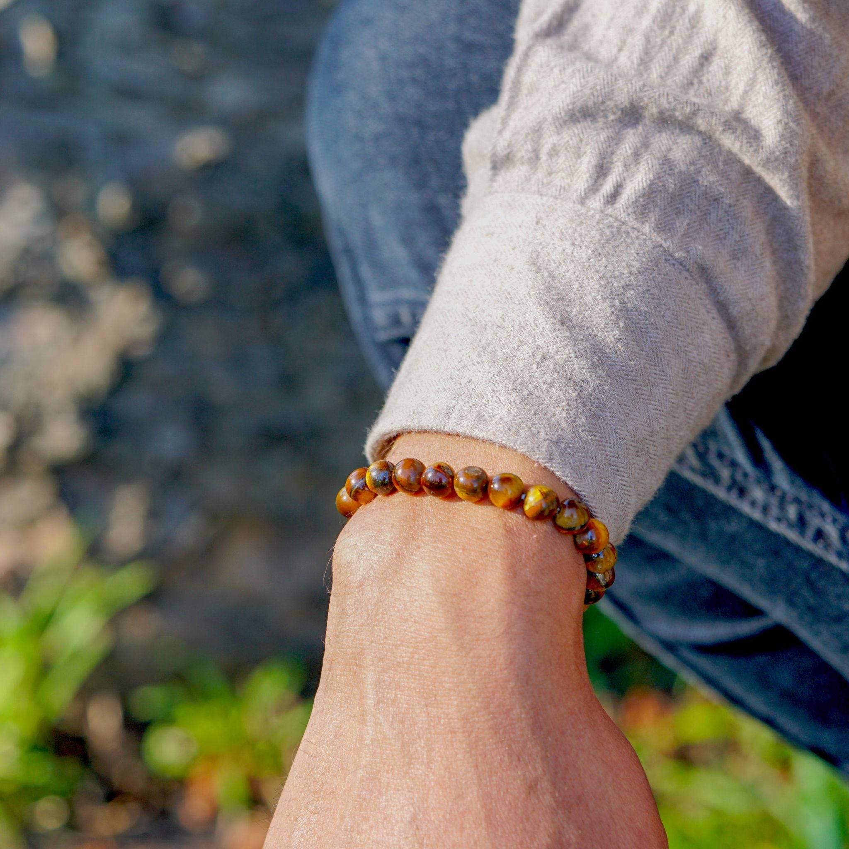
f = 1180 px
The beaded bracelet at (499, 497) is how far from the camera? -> About 279 mm.
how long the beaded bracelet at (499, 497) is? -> About 65 mm.
